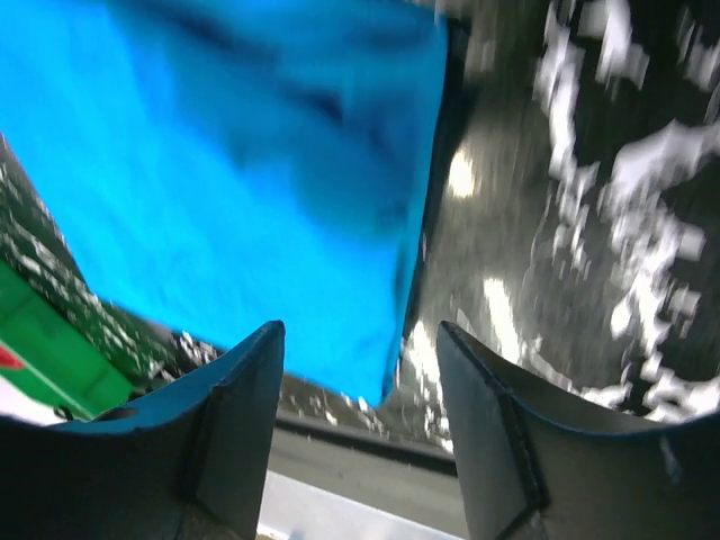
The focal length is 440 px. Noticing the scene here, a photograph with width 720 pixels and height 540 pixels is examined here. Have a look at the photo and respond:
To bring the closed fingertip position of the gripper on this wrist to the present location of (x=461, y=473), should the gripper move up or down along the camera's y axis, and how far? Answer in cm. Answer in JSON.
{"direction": "down", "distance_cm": 3.3}

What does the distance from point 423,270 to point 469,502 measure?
111 millimetres

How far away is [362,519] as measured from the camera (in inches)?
20.49

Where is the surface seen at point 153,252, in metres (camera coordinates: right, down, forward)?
(-0.121, -0.013, 0.252)

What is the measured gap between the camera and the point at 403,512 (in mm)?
436

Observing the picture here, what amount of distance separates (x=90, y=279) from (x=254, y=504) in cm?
26.2

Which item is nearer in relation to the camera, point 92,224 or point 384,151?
point 384,151

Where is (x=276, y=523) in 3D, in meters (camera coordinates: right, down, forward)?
(-0.160, 0.452, 0.793)

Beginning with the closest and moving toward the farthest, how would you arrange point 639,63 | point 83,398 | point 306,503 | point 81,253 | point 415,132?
1. point 639,63
2. point 415,132
3. point 81,253
4. point 83,398
5. point 306,503

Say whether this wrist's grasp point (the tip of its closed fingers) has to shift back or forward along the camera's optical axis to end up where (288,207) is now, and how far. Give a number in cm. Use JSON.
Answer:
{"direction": "forward", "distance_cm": 2.4}

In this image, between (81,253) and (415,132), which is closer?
(415,132)

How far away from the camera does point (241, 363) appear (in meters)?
0.106

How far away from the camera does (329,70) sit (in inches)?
5.46

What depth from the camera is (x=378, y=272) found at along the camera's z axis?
0.177m

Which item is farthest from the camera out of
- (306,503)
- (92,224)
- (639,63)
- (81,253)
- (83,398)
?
(306,503)

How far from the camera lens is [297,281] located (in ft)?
0.677

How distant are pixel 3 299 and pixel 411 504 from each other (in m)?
0.471

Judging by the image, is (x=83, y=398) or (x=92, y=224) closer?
(x=92, y=224)

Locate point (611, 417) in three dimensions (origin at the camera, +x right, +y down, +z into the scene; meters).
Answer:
(0.040, 0.023, 0.071)

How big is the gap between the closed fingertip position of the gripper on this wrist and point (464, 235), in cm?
6.3

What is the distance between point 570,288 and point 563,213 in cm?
3.6

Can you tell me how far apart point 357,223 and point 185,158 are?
8.1cm

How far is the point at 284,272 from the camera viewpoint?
20.7 centimetres

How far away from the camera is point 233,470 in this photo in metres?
0.093

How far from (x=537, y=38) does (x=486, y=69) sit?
0.64 inches

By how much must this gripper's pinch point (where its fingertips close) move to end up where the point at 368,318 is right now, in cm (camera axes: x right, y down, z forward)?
(0.4, 0.1, 5.3)

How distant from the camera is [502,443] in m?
0.082
